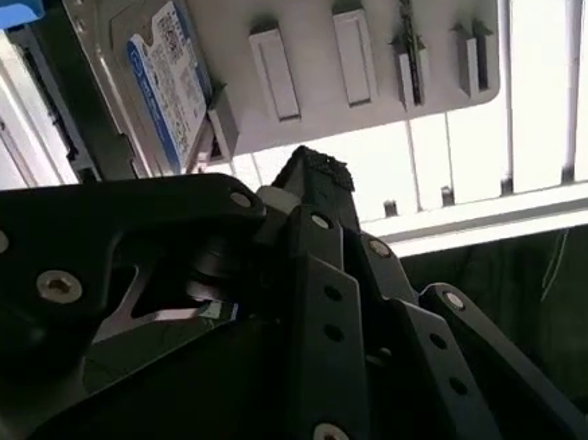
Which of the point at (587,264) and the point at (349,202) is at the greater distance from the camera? The point at (587,264)
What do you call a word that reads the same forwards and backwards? A palindrome
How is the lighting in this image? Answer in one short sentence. The lighting is uneven, with a very bright ribbed white area and a gripper that is mostly in dark shadow.
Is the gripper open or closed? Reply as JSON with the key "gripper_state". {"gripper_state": "closed"}
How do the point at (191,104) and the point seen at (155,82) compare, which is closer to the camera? The point seen at (155,82)
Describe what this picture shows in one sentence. A black robotic gripper with bolted, jointed fingers reaches toward a pale grey slotted panel, next to a part with a blue and white printed label.
